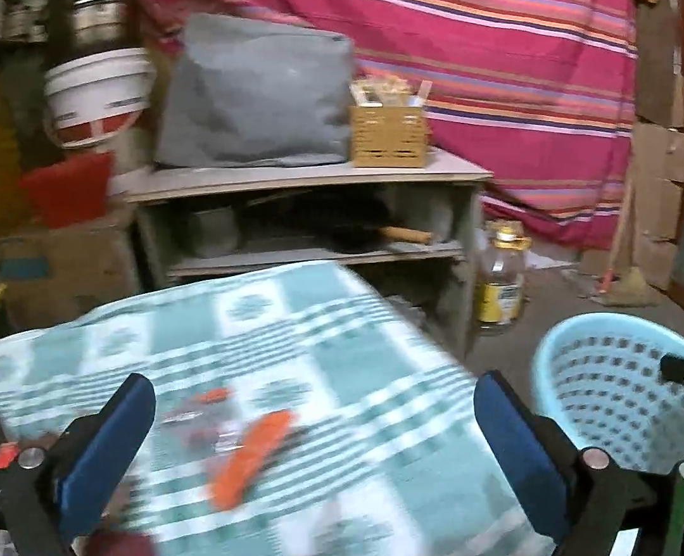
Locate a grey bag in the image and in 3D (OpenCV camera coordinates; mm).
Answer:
(256, 93), at (-175, -386, 740)

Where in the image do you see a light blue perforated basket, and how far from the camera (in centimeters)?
(623, 403), 37.2 centimeters

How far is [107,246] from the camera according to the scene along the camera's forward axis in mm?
616

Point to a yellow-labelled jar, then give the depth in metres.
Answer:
(503, 277), 1.119 metres

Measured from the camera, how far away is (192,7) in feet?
2.836

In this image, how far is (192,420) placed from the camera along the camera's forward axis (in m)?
0.289

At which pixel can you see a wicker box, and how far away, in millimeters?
(389, 131), 759 millimeters

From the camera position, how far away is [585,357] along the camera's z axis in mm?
376

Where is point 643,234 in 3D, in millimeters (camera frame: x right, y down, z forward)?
(1311, -173, 1311)

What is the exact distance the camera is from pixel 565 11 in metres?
0.938

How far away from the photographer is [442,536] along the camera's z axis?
19.8 centimetres

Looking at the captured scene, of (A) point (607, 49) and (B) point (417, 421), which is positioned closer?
(B) point (417, 421)

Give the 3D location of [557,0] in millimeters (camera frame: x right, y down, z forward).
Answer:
(757, -921, 925)

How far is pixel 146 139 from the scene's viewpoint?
34.54 inches

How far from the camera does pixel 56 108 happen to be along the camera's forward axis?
2.368 feet

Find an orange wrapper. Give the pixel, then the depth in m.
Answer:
(253, 457), 0.228 m

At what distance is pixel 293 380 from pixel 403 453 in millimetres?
121

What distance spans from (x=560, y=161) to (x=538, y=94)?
0.848 feet

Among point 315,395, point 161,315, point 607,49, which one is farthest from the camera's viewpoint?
point 607,49

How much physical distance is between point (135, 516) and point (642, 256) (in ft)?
6.039

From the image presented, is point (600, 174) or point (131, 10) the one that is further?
point (600, 174)

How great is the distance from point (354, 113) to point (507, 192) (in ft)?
2.334
